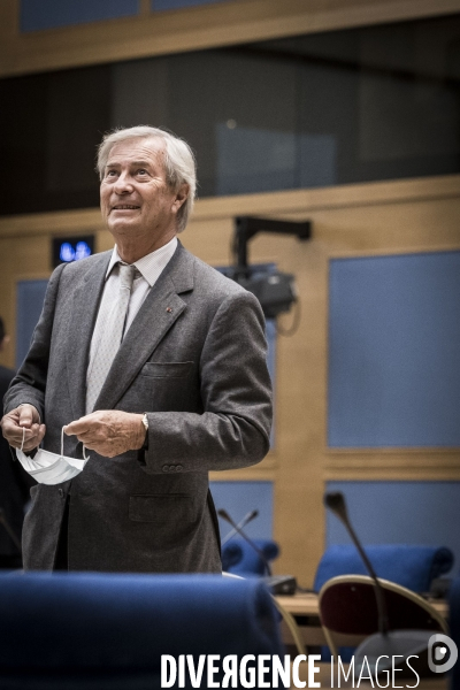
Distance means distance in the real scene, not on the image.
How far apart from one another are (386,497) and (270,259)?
1.90 m

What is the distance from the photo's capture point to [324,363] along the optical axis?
13.4 meters

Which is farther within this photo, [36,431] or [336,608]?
[336,608]

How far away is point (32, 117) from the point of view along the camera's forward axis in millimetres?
15555

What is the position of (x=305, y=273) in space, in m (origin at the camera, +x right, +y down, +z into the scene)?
(0.48, -0.46, 13.59)

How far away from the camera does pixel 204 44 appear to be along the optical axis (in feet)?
47.8

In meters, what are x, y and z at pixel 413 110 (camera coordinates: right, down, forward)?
(1.15, -1.46, 13.22)

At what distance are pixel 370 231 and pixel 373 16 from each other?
141cm

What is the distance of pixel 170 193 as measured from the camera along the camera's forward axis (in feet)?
15.2

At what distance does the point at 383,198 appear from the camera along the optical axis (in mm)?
13242

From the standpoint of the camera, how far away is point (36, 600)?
7.27 feet

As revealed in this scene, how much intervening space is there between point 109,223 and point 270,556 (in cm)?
632

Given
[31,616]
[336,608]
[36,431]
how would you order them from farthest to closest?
1. [336,608]
2. [36,431]
3. [31,616]

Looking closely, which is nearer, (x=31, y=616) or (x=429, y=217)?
(x=31, y=616)

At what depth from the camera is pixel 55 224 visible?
15.3m

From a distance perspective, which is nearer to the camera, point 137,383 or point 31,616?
point 31,616

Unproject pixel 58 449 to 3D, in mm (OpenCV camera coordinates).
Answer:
(-348, 211, 4285)

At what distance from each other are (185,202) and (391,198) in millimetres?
8554

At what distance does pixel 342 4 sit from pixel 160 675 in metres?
11.9

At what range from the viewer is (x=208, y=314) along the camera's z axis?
14.2 feet

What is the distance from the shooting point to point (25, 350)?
49.6ft

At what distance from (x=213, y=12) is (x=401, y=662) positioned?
446 inches

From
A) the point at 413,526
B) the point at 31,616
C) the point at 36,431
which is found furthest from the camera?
the point at 413,526
